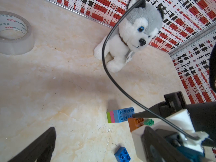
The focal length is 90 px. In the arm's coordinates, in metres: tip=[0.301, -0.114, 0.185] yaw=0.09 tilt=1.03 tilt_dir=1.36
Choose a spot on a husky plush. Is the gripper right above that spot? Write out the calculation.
Husky plush: pixel (133, 35)
Going straight down, the gripper lands at: (69, 132)
Error right in the image ≈ 0.113 m
Error up in the image ≈ 0.220 m
Image right, in the arm's axes = (cos(yaw), sin(yaw)) = (cos(0.09), sin(0.09)) = (0.996, 0.090)
Image up, in the arm's axes = (-sin(yaw), cos(yaw)) = (-0.090, 0.996)
Move = error right × image right + error up × image up = 0.113 × (0.996, 0.090) + 0.220 × (-0.090, 0.996) = (0.093, 0.229) m
Target = tip + move = (0.301, -0.114) + (0.093, 0.229) = (0.394, 0.115) m
Length of the move = √(0.093² + 0.229²) = 0.247 m
Lined up (within 0.02 m)? 0.247 ≥ 0.02, so no
